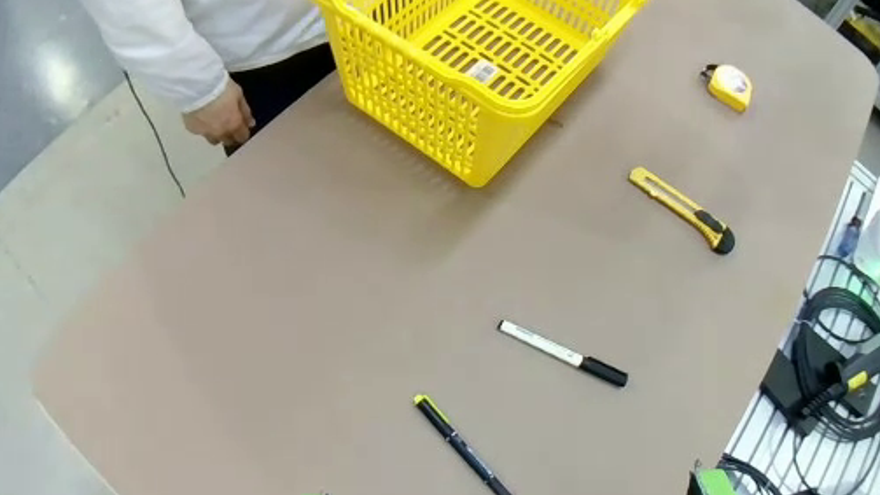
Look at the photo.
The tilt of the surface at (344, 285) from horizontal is 0 deg.
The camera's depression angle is 63 deg.
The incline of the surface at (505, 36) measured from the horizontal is 0 deg.
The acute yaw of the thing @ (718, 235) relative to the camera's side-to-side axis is 42 deg.
